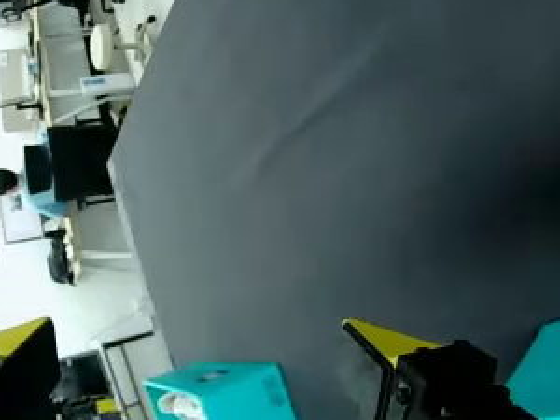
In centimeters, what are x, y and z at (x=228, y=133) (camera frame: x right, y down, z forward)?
(-7.7, -11.7, 59.1)

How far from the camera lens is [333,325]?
482 mm

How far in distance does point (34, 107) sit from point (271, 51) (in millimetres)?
3454

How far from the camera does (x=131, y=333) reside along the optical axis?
3088 millimetres

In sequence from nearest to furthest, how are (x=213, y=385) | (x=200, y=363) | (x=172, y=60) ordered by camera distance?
(x=213, y=385), (x=172, y=60), (x=200, y=363)

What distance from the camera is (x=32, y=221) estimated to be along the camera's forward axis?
9.362 feet

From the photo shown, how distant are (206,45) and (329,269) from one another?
396 mm

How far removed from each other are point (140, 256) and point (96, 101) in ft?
8.89

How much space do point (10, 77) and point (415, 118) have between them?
4071 mm

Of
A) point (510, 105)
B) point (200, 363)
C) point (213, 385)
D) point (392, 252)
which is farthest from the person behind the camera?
point (200, 363)

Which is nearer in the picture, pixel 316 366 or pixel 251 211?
pixel 316 366

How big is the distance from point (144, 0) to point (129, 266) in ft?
7.21

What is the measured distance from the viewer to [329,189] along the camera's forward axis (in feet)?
1.47

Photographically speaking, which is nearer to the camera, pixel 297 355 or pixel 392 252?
pixel 392 252

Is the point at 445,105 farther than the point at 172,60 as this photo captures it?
No

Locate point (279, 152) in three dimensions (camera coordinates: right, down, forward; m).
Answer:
(-0.001, -0.074, 0.504)

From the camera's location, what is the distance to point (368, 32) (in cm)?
35.3

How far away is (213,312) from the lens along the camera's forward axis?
0.75 meters

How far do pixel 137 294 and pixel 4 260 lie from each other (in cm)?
119.4

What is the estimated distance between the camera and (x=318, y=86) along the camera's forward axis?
426 millimetres

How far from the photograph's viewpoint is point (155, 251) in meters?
0.96

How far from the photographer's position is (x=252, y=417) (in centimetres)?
54.3

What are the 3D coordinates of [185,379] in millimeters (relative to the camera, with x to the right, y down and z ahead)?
(-162, 319, 672)
